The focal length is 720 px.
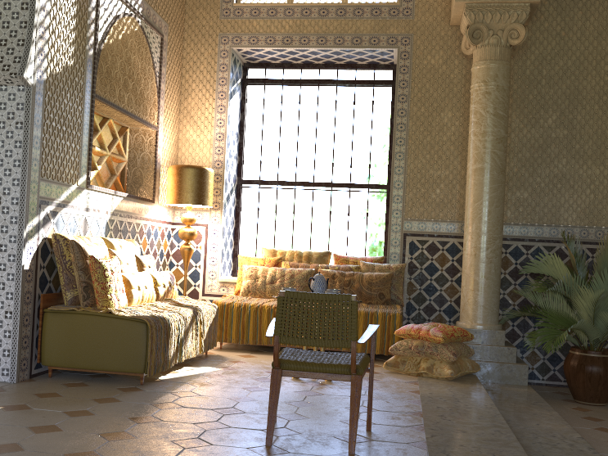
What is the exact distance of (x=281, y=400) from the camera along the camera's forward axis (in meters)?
7.32

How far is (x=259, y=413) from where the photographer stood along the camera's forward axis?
6699 mm

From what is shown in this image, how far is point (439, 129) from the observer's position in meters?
11.9

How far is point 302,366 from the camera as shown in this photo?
18.8 feet

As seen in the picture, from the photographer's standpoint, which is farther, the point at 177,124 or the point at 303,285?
the point at 177,124

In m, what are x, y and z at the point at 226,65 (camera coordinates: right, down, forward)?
(-1.33, -2.78, 12.43)

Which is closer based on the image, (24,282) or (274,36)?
(24,282)

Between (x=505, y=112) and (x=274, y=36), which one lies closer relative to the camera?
(x=505, y=112)

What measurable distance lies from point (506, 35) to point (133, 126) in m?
5.72

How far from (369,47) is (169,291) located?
534 centimetres

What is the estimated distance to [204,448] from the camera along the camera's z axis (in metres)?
5.38

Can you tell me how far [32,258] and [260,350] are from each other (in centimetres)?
432

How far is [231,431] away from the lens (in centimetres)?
593

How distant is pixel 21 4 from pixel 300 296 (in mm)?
4535

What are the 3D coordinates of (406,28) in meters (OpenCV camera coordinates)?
(1.68, -3.28, 12.05)

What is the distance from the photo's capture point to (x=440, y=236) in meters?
11.8

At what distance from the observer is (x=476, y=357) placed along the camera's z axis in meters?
10.6

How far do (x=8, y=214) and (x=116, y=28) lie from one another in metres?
3.39

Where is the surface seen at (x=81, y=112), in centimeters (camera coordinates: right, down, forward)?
(-269, -139, 874)

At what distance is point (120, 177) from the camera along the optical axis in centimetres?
1081

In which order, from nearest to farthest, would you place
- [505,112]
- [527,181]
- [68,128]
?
[68,128], [505,112], [527,181]

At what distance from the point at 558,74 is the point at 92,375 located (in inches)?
332

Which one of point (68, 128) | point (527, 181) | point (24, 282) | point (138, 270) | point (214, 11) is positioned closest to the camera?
point (24, 282)
